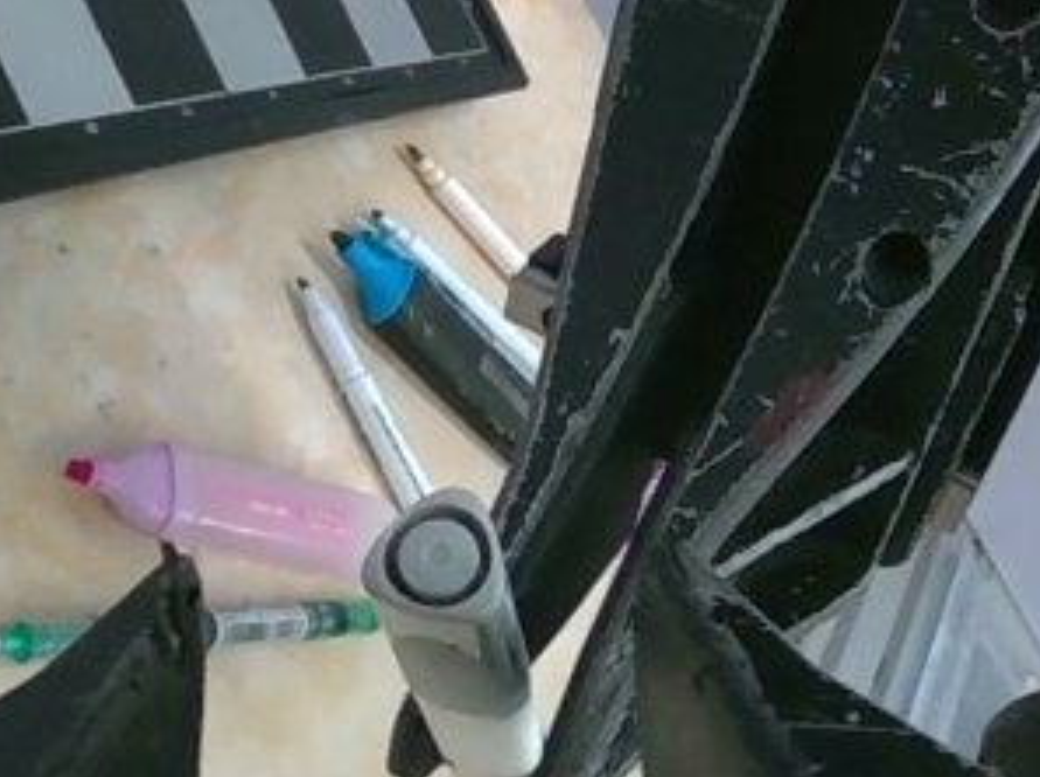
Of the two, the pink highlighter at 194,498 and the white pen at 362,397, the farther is the white pen.
